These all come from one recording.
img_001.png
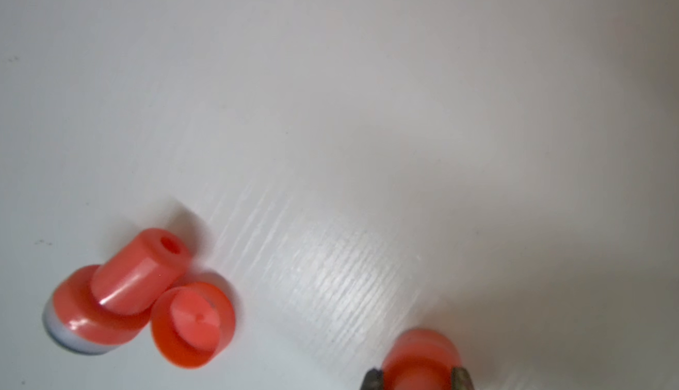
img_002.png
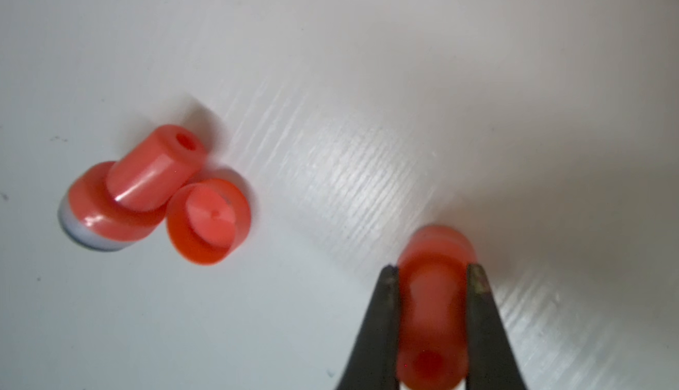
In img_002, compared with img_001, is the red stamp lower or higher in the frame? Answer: Higher
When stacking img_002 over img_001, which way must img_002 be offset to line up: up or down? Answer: Down
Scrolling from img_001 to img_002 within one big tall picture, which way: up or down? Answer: Down
